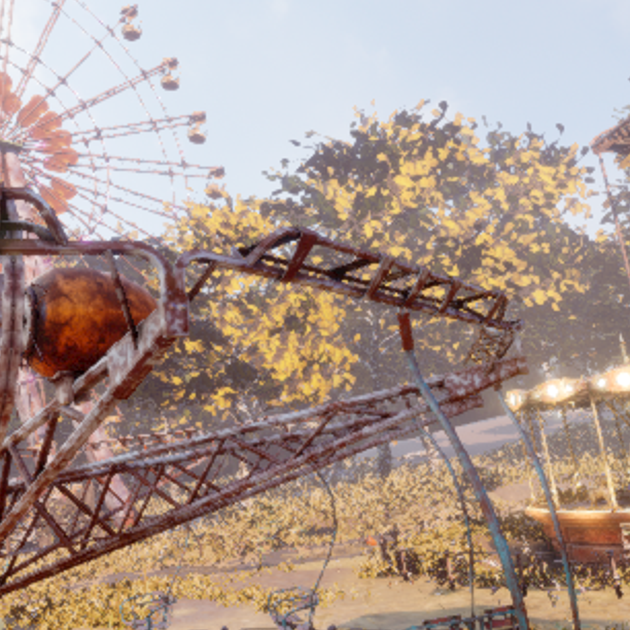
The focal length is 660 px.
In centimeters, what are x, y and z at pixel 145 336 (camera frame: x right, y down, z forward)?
(-51, 6, 192)

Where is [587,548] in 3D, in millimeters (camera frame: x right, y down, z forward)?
(7786, 6704, 19659)

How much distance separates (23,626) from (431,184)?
45.9m

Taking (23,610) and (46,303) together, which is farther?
(23,610)

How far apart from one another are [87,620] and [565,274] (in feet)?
194

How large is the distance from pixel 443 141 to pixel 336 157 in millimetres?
8814

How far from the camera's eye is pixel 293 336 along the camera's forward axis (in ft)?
133

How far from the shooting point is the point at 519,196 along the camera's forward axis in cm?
7195

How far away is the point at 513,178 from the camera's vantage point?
6977cm

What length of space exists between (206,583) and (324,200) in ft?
112

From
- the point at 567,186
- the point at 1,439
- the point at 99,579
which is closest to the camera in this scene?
the point at 1,439

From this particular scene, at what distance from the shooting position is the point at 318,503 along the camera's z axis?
3909 centimetres

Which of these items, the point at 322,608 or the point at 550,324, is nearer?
the point at 322,608

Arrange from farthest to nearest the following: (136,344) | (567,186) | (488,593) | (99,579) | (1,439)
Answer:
(567,186)
(99,579)
(488,593)
(1,439)
(136,344)

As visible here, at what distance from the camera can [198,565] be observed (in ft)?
102

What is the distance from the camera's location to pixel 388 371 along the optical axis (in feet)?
239

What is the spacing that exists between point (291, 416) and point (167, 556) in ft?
102

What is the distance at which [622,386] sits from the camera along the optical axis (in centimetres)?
1884

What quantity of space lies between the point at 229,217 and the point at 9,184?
1739 centimetres

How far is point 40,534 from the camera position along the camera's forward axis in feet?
130

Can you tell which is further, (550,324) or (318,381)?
(550,324)

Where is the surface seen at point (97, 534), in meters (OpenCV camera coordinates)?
(-14.36, 14.31, 42.72)

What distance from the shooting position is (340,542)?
3416 cm
